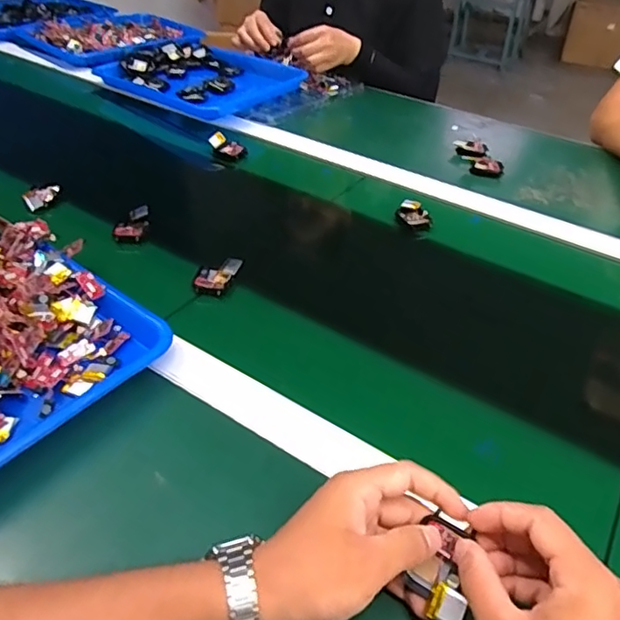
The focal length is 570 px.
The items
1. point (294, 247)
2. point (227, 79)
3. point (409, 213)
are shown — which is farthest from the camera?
point (294, 247)

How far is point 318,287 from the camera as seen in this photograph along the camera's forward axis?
54.67 inches

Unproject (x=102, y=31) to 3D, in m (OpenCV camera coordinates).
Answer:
(-0.401, -0.541, 1.074)

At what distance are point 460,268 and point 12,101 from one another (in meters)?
1.13

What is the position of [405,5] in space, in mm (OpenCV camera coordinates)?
(178, -567, 1014)

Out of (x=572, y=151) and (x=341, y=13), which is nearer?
(x=572, y=151)

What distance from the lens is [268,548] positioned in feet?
1.06

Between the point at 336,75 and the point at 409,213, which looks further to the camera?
the point at 336,75

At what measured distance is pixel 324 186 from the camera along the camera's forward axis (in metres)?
0.77

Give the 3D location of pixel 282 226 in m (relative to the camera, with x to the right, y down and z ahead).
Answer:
(-0.068, -0.204, 1.374)

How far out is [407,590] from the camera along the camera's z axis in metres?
0.35

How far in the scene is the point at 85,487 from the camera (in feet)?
1.37

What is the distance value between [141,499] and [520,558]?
0.25 meters

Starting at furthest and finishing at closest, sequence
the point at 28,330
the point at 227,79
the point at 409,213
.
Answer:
the point at 227,79 > the point at 409,213 > the point at 28,330

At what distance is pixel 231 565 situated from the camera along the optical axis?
31.4 centimetres

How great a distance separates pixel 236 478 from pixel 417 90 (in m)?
0.90

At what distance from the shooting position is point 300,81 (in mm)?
939

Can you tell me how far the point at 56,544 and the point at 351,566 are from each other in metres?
0.21

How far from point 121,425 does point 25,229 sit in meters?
0.23

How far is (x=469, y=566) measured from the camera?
315 millimetres

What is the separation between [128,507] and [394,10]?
969mm

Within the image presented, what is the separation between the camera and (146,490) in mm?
415

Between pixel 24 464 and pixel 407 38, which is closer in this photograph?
pixel 24 464
